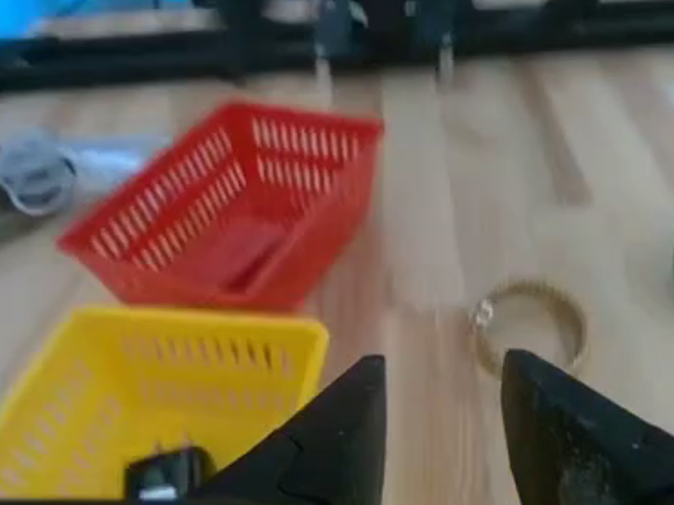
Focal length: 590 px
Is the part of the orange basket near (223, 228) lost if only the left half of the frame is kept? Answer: No
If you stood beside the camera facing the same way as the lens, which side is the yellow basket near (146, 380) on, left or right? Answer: Left
